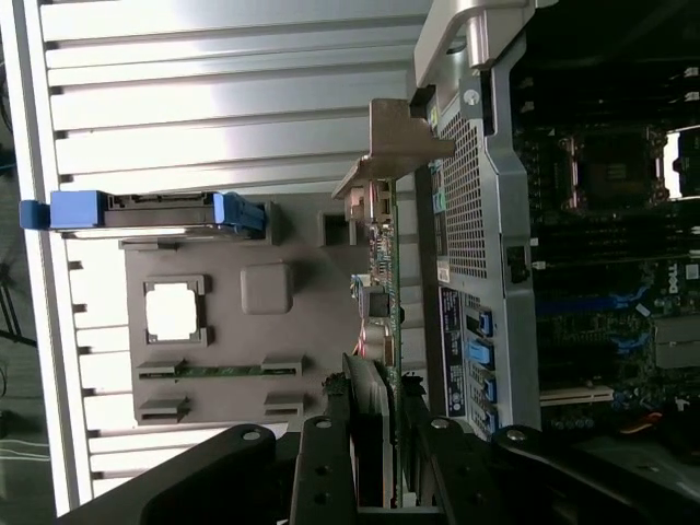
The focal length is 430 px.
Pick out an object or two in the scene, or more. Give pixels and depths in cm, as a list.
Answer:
- square chip (173, 308): 37.7 cm

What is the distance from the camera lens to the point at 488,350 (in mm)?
260

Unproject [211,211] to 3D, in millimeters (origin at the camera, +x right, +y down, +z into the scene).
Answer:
(-77, -32, 242)

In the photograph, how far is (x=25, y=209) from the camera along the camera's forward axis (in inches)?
8.96

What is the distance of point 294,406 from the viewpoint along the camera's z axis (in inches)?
14.75

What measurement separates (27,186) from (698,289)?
61.9 centimetres

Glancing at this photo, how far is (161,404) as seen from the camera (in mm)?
381

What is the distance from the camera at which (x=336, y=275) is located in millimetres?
394

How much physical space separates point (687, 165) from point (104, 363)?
0.563m

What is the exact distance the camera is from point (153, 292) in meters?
0.376

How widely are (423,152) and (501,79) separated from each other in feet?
0.529

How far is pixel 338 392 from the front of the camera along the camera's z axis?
0.133 m

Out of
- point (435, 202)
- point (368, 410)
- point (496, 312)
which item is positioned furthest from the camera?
point (435, 202)

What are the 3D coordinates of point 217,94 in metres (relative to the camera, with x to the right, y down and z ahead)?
(-0.121, -0.159, 0.392)

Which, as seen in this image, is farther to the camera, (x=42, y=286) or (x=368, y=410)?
(x=42, y=286)

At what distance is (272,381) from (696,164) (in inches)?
16.92

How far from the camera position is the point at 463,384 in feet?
1.276
